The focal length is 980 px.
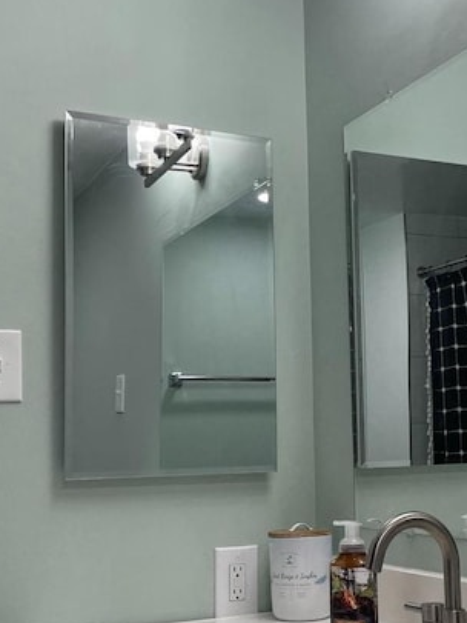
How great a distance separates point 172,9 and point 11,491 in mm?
994

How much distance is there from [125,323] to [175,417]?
0.20 m

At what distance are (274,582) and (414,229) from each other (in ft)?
2.27

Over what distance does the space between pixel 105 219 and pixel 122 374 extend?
0.29 meters

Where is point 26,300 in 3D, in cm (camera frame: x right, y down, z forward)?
(-37, -2, 182)

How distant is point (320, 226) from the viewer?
203 cm

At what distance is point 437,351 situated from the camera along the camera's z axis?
1627 millimetres

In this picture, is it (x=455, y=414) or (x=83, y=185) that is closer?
(x=455, y=414)

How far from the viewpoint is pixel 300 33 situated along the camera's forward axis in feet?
7.01

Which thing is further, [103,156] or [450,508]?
[103,156]

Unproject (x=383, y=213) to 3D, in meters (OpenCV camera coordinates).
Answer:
(0.28, -0.18, 1.79)

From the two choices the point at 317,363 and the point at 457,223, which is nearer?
the point at 457,223

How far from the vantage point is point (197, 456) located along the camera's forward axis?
1.88 meters

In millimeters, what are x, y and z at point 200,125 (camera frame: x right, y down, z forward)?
(-64, -375, 2005)

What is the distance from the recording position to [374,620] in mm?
1549

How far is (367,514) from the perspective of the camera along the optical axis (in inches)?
71.7

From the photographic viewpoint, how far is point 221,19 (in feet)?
6.74

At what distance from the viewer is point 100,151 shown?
1.89m

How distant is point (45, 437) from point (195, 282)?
0.41m

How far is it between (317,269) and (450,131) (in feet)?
1.64

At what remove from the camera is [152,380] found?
1.87 metres
